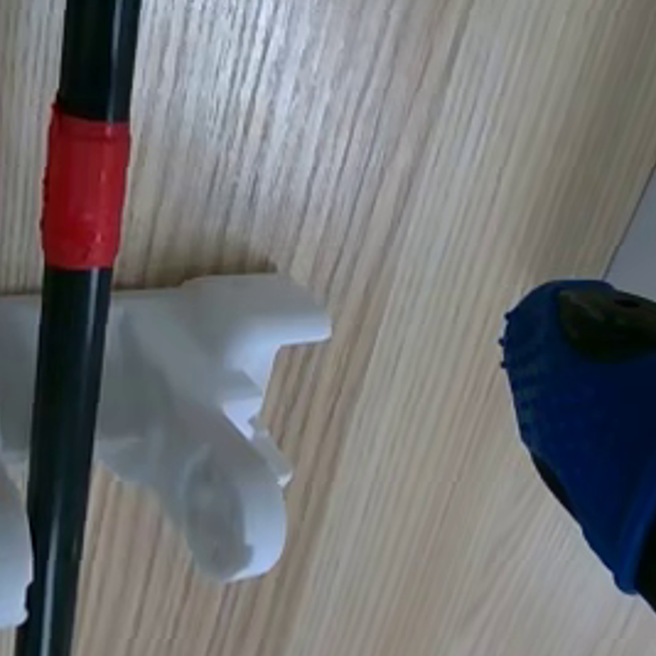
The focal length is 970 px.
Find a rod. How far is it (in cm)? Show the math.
Pixel: (74, 173)
Edges: (46, 206), (120, 213)
Span in the image = √((120 − 46)² + (213 − 206)²) = 74 px
Physical span ≈ 1.2 cm
Depth = focal length × physical span ÷ span in the image = 970 × 1.2 ÷ 74 = 15.7 cm
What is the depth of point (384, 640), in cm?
31.7
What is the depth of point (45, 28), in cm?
16.9
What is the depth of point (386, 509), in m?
0.28
